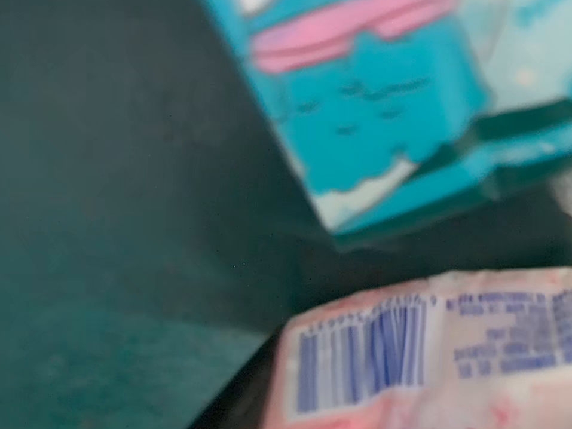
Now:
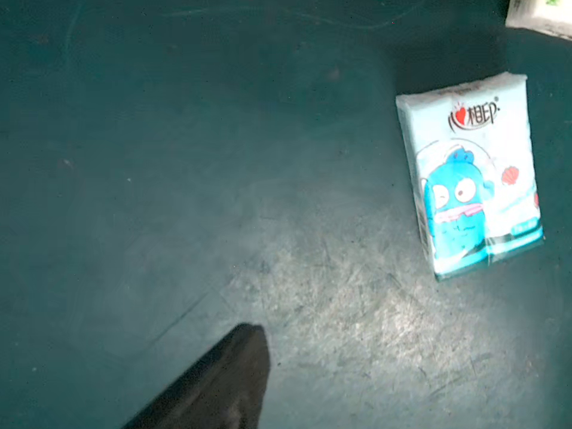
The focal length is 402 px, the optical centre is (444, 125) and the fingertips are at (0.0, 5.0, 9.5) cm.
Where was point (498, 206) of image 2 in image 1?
out of view
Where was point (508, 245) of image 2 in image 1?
[559, 137]
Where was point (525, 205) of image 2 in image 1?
out of view
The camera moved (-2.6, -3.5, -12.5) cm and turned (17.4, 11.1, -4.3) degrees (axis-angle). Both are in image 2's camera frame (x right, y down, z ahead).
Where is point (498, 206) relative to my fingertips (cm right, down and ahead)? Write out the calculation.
In image 1: out of view, so can't triangulate
Estimated depth ≈ 16.7 cm
Right of the camera ≈ 2.3 cm
Down from the camera ≈ 3.2 cm
Offset = (right, down, depth) - fingertips = (2.3, 3.2, 16.7) - (0.0, 5.0, 9.5) = (2.3, -1.8, 7.2) cm
Would the fingertips close on that exact spot? no
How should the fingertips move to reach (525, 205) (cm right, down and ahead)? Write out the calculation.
In image 1: out of view, so can't triangulate
Estimated depth ≈ 17.0 cm
Right of the camera ≈ 3.4 cm
Down from the camera ≈ 3.2 cm
Offset = (right, down, depth) - fingertips = (3.4, 3.2, 17.0) - (0.0, 5.0, 9.5) = (3.4, -1.8, 7.5) cm
Would the fingertips close on that exact spot? no
